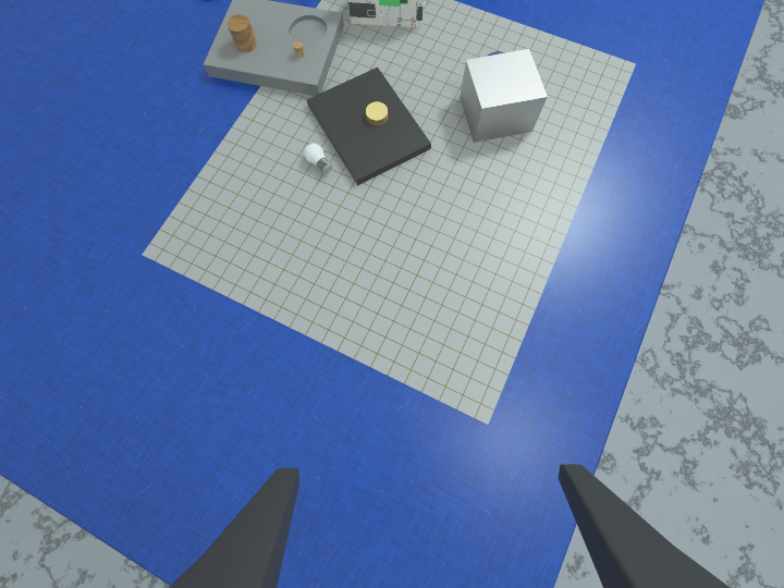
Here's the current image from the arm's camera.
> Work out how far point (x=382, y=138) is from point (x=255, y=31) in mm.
197 millimeters
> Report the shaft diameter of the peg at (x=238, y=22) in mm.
23 millimeters
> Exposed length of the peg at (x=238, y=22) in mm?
27 millimeters
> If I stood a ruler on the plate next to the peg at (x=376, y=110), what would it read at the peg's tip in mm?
9 millimeters
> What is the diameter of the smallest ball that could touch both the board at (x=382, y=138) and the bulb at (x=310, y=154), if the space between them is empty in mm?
13 millimeters
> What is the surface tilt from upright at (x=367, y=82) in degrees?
90 deg
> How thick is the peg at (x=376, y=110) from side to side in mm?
23 millimeters
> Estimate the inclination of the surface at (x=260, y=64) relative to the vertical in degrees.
90 deg
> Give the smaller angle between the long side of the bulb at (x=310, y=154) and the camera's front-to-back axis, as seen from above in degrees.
35 deg
